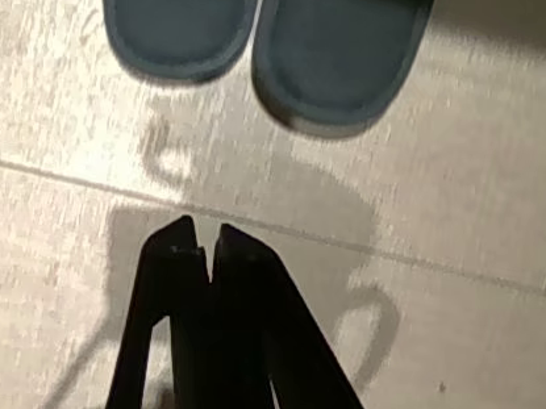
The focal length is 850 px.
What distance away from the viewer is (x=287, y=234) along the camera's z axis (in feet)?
1.548

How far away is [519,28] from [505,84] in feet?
0.097

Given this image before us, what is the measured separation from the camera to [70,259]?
45.7cm

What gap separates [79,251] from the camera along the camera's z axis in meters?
0.457

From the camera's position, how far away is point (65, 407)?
1.507ft

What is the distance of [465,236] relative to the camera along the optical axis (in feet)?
1.582

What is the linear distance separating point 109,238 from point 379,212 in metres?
0.147

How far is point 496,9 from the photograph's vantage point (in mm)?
479

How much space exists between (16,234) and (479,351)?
0.263 meters

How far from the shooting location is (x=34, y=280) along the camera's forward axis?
45.5 cm

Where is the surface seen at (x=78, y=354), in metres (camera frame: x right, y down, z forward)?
(-0.108, 0.083, 0.459)

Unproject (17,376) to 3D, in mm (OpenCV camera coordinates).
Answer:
(-142, 96, 455)

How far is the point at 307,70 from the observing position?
0.443 metres

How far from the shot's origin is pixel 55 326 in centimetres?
45.7

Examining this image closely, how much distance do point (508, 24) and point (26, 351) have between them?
0.312m

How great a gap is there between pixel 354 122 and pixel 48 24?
172 millimetres

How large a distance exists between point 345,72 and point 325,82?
11 millimetres

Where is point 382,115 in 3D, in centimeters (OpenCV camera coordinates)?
(5.6, -4.7, 47.4)
